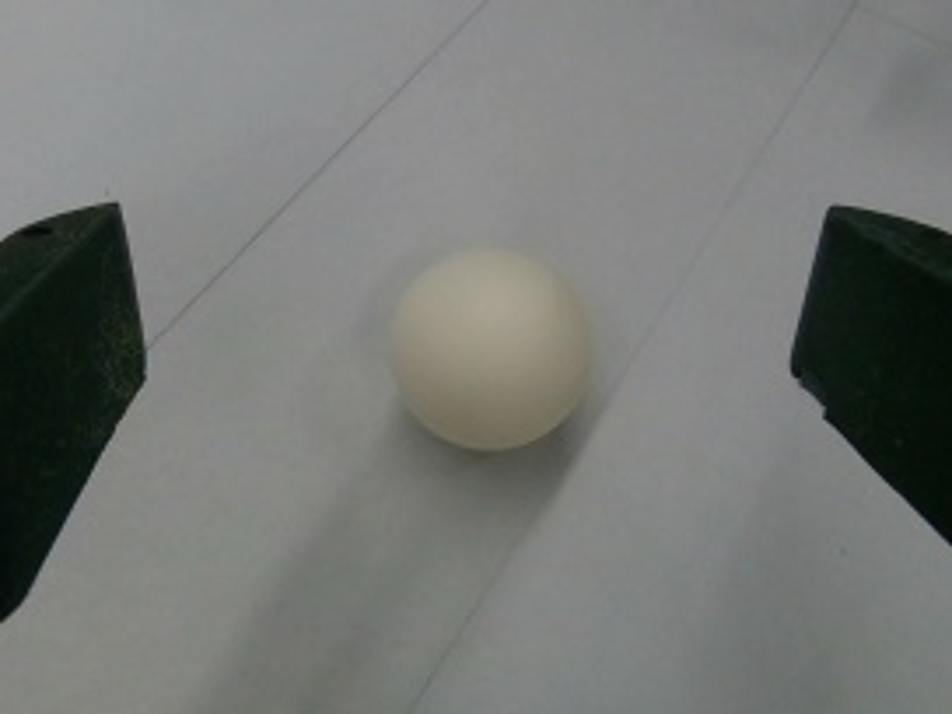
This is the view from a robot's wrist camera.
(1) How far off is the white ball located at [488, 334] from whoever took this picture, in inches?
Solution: Estimated at 5.5in.
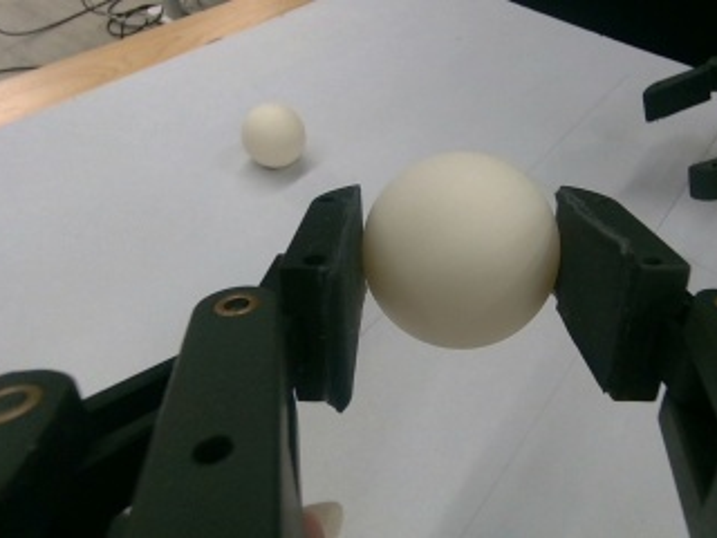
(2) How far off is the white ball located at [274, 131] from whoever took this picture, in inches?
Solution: Estimated at 11.7in.
